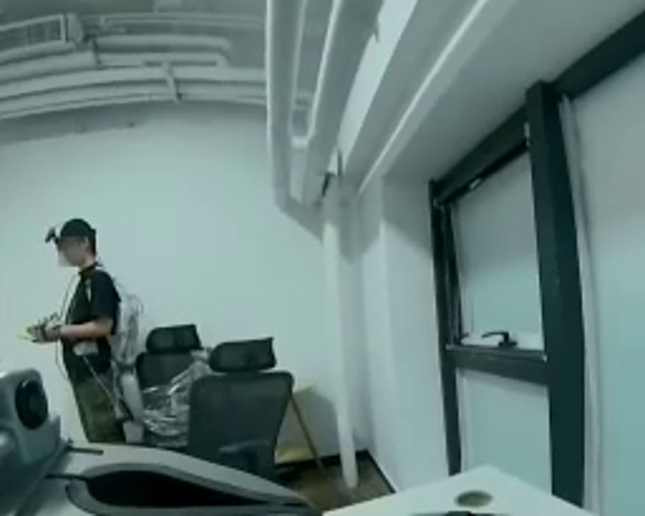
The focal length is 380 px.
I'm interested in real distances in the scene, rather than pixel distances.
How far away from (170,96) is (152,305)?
4.527 ft

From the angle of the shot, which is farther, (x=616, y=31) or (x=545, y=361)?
(x=545, y=361)

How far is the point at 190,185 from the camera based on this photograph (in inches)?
111.64

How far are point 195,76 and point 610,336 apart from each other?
2.73 m

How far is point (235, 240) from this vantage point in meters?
2.80

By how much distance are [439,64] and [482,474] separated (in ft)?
4.03

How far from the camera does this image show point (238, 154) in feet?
9.45

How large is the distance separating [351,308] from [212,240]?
1068 millimetres

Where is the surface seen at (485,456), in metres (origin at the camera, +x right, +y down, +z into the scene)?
(0.692, 0.901, 1.454)

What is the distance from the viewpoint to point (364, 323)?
251.6cm

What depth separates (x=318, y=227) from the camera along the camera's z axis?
2857mm

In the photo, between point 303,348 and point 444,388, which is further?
point 303,348

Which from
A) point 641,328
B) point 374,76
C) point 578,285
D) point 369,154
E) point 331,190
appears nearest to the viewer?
point 641,328

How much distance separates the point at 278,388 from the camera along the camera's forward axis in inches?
67.62

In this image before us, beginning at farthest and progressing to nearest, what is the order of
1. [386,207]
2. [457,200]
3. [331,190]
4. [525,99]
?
[331,190] → [386,207] → [457,200] → [525,99]

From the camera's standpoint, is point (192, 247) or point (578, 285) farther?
point (192, 247)

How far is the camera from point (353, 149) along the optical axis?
205.4 centimetres

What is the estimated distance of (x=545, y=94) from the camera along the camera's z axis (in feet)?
3.21

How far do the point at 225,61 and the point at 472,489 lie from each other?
2780 mm

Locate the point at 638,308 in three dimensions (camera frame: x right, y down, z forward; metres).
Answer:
(0.741, 0.096, 0.693)

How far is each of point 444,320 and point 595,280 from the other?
0.98 m

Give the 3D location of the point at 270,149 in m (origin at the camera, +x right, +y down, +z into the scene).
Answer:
(-0.276, -0.556, 2.073)

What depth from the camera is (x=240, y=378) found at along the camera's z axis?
178.7 cm
